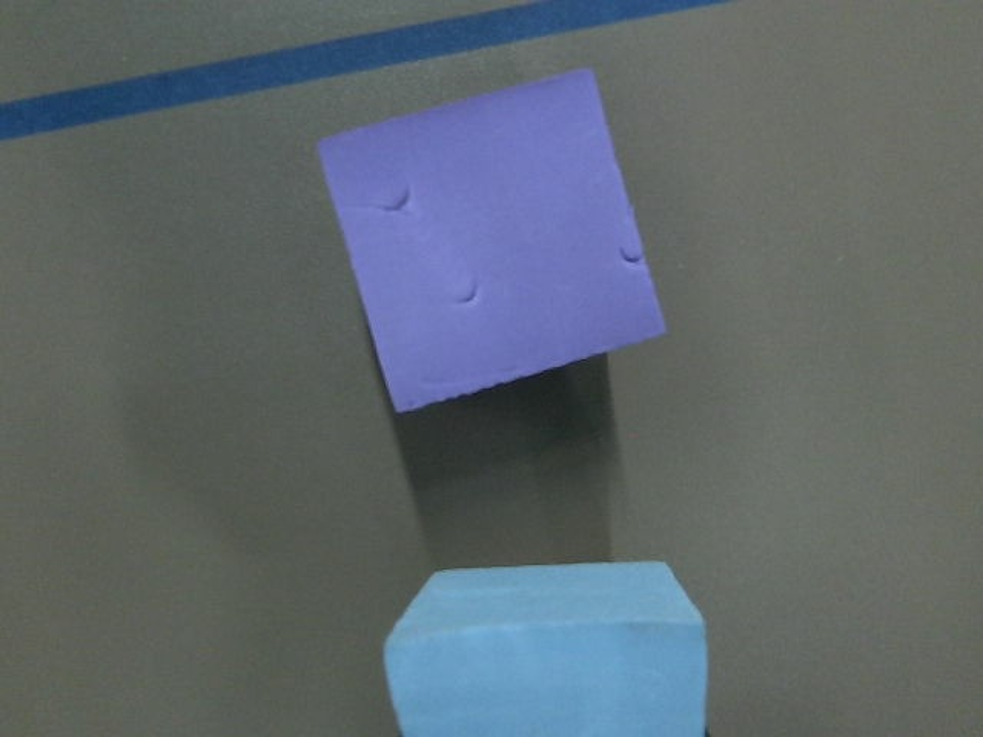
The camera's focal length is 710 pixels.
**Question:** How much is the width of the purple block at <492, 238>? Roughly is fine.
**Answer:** 6 centimeters

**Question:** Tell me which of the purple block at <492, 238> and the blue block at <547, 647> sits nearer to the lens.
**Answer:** The blue block

